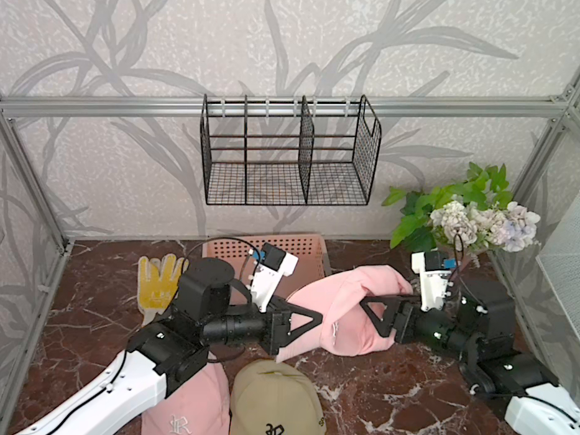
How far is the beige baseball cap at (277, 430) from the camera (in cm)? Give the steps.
Edges: (228, 430), (326, 430)
Actual size ≈ 18.7 cm
Apparent size = 326 − 228 = 98 px
Focal length ≈ 460 px
Distance from the camera = focal length × actual size ÷ apparent size = 460 × 18.7 ÷ 98 = 87.8 cm
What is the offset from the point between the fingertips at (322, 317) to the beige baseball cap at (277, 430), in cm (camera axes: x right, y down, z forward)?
-6.1, 21.9, 14.2
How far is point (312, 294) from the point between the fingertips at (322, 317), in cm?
3.8
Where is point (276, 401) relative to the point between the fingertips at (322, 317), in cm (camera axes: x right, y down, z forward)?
-6.3, 16.7, 14.7
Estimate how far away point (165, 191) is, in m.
1.151
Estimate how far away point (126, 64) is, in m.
0.915
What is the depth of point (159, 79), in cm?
93.4
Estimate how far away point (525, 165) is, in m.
1.095
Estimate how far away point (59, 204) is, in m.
1.174
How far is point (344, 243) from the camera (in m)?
1.225
